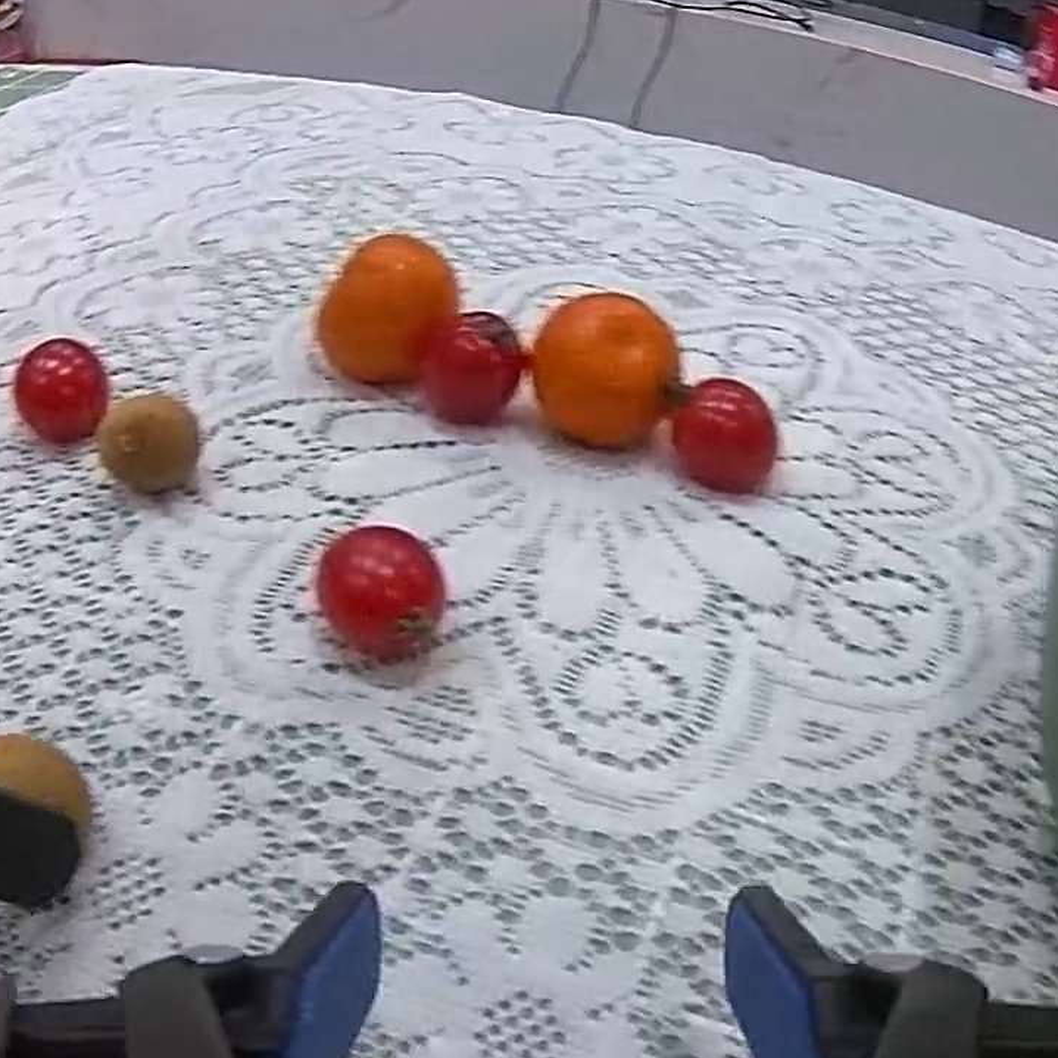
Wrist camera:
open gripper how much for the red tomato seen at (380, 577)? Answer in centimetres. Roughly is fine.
The span of the red tomato seen at (380, 577) from edge to edge is 3cm.
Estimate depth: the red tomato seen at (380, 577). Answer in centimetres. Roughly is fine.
From where the picture was taken, the red tomato seen at (380, 577) is about 23cm away.
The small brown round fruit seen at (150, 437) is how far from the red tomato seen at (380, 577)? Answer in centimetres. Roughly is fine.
The direct distance between the red tomato seen at (380, 577) and the small brown round fruit seen at (150, 437) works out to 8cm.
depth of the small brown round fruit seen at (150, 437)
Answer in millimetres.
The distance between the lens and the small brown round fruit seen at (150, 437) is 268mm.
